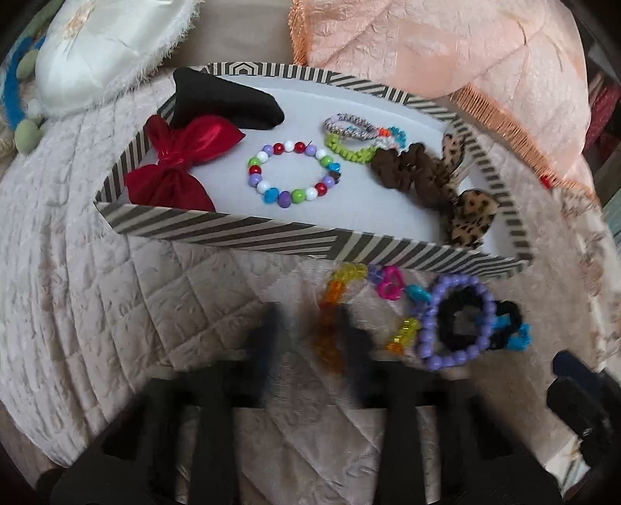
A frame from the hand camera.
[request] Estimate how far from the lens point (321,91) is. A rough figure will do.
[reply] The z-distance from the camera to point (321,91) is 10 inches.
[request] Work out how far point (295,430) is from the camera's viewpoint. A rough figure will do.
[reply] Measured from the camera, point (295,430) is 4 inches away.
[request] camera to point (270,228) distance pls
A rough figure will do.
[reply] Point (270,228) is at a depth of 4 inches.
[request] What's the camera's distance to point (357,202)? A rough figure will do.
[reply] Point (357,202) sits 7 inches from the camera.
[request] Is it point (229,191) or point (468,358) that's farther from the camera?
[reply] Of point (229,191) and point (468,358), the more distant from the viewpoint is point (229,191).
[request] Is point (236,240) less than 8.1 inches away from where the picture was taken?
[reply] Yep
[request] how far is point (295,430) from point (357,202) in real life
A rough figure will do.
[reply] A string stretched from point (357,202) to point (295,430) would measure 6 inches.
